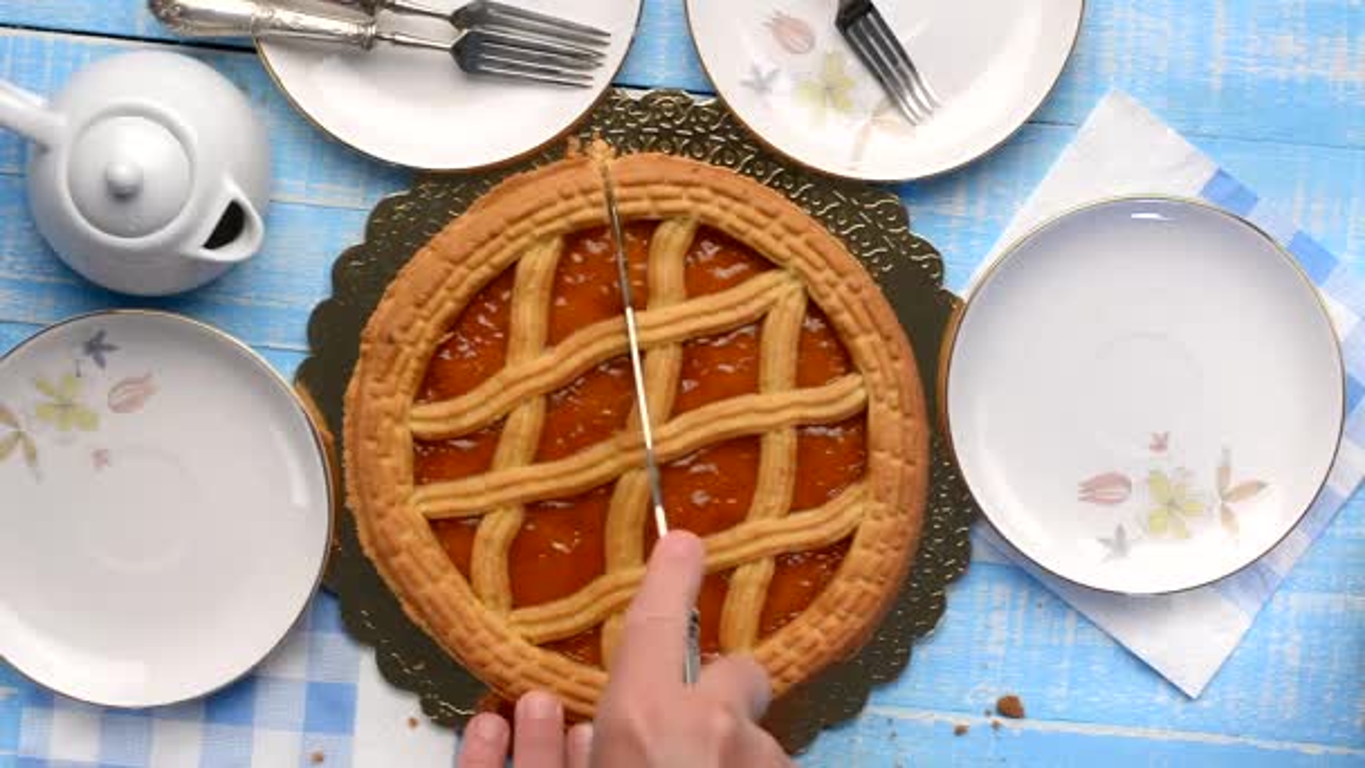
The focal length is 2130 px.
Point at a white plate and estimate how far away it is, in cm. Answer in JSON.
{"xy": [1146, 396], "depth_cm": 105.3}
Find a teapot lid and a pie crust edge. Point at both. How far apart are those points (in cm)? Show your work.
Teapot lid: pixel (129, 176), depth: about 93.1 cm
Pie crust edge: pixel (501, 250), depth: about 101.0 cm
Offset across the image: about 15.9 cm
Depth offset = 101.0 - 93.1 = 7.9 cm
Distance = sqrt(offset across the image^2 + depth offset^2) = sqrt(15.9^2 + 7.9^2) = 17.8 cm
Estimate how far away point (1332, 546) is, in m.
1.067
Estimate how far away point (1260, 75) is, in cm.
106.5
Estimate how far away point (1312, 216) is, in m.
1.068
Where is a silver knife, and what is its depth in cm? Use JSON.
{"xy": [645, 414], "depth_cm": 100.3}
